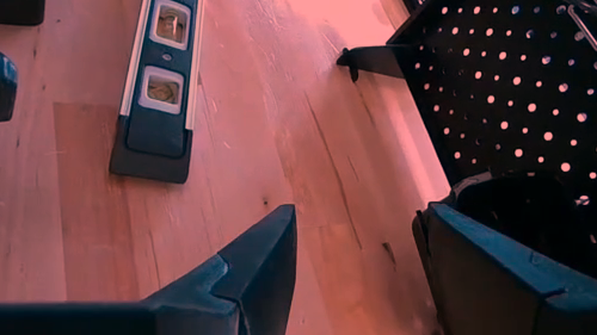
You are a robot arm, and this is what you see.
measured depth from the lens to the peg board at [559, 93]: 26 centimeters
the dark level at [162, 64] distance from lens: 24 centimeters
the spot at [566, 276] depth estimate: 6 centimeters
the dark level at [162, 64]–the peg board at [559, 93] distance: 27 centimeters
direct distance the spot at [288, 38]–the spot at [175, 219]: 20 centimeters
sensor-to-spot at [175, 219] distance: 22 centimeters
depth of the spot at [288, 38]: 34 centimeters
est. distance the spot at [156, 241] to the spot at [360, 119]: 21 centimeters
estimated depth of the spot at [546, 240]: 26 centimeters
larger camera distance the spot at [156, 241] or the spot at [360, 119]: the spot at [360, 119]
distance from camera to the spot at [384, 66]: 39 centimeters
